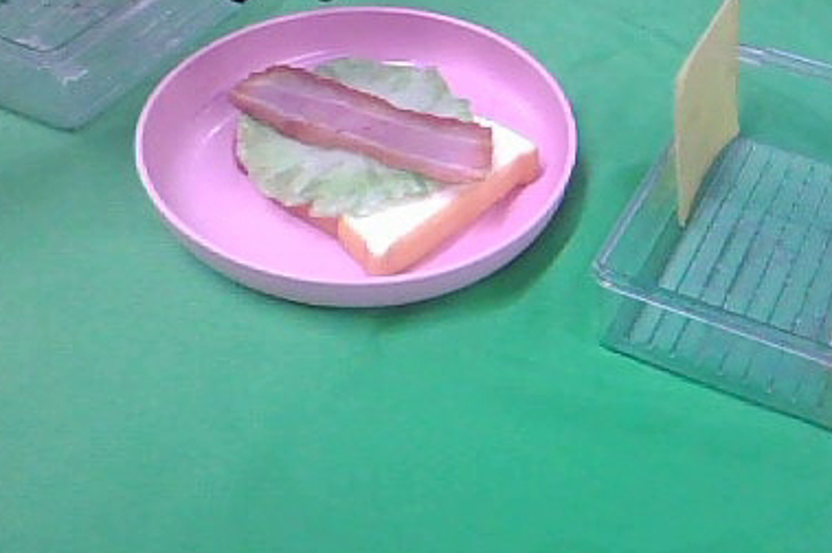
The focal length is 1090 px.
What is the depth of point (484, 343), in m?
0.476
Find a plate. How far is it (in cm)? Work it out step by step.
Pixel: (262, 246)
Opposite edges: (137, 156), (574, 156)
Size in the image = 574 - 137 = 437 px
Physical size: about 20.0 cm
Distance from the camera = focal length * physical size / size in the image = 1090 * 20.0 / 437 = 49.9 cm
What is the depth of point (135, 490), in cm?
41.8
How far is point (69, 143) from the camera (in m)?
0.548
